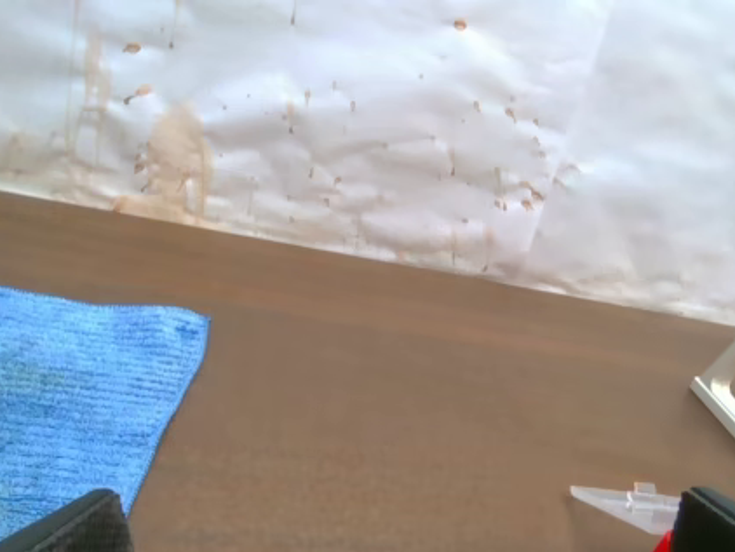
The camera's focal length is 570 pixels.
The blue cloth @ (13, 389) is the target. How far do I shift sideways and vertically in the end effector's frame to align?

23.1 cm to the left, 11.0 cm down

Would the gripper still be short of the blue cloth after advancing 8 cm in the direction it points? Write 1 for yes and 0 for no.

1

